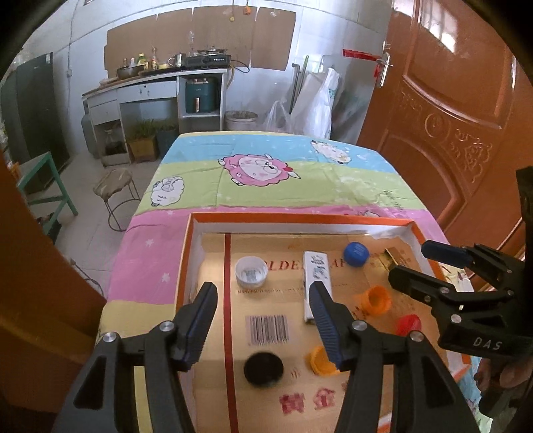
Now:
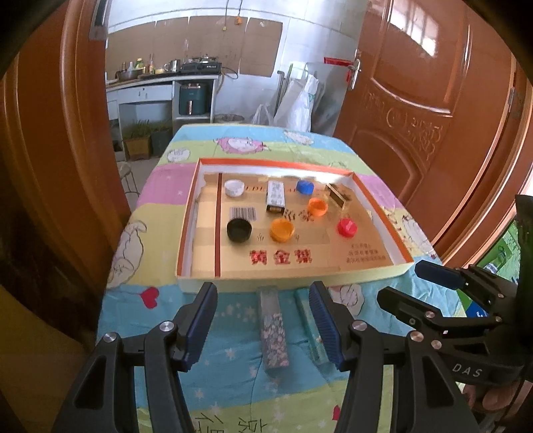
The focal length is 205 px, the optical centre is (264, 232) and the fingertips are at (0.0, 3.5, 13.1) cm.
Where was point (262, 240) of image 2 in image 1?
[298, 378]
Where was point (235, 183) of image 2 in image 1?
[251, 262]
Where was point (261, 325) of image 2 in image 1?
out of view
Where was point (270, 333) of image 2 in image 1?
out of view
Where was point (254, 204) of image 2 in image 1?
[284, 307]
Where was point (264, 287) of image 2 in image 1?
out of view
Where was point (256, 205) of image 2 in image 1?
[288, 310]
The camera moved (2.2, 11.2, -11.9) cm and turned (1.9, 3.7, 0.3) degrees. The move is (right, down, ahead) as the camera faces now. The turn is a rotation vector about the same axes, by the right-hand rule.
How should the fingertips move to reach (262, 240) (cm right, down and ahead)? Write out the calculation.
Same point in image 1: (298, 378)
Lens distortion: too large to triangulate
Depth by eye ≈ 25.1 cm
Right of the camera = (x − centre x) × depth / focal length = (262 − 264) × 25.1 / 205 = -0.2 cm
Down from the camera = (y − centre y) × depth / focal length = (240 − 232) × 25.1 / 205 = 1.0 cm
Offset = (right, down, depth) − fingertips = (-0.2, 1.0, 25.1) − (0.0, 3.5, 13.1) = (-0.2, -2.5, 12.0) cm
Would the fingertips close on that exact spot? no
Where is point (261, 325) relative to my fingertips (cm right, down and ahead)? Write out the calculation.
Same point in image 1: out of view, so can't triangulate
Depth by eye ≈ 17.1 cm
Right of the camera ≈ -0.2 cm
Down from the camera ≈ 8.3 cm
Offset = (right, down, depth) − fingertips = (-0.2, 8.3, 17.1) − (0.0, 3.5, 13.1) = (-0.2, 4.8, 4.0) cm
Would the fingertips close on that exact spot? no
